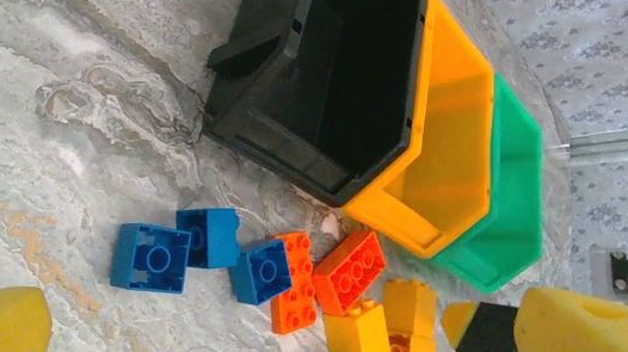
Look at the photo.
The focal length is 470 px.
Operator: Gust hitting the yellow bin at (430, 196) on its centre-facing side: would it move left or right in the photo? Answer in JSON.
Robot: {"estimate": "right"}
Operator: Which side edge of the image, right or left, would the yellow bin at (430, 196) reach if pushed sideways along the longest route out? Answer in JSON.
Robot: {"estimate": "left"}
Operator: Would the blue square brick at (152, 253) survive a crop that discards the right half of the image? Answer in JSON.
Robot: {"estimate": "yes"}
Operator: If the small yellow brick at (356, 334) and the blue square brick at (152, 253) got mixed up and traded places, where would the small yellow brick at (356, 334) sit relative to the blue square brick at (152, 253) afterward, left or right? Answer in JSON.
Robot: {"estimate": "left"}
